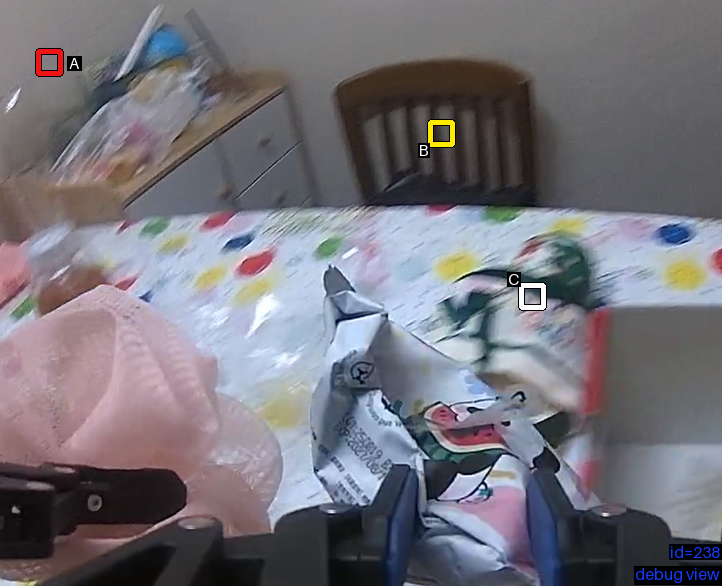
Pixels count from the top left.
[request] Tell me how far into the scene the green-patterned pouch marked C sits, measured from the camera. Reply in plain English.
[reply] The camera sees the green-patterned pouch marked C at a depth of 45.5cm.
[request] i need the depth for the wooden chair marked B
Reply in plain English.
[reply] By my estimate, the wooden chair marked B is 134.3cm from the camera.
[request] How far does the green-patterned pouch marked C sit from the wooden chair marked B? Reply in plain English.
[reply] The estimated distance from the green-patterned pouch marked C to the wooden chair marked B is 95.4cm.
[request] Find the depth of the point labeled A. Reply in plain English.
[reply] The distance between the lens and the point labeled A is 117.9cm.
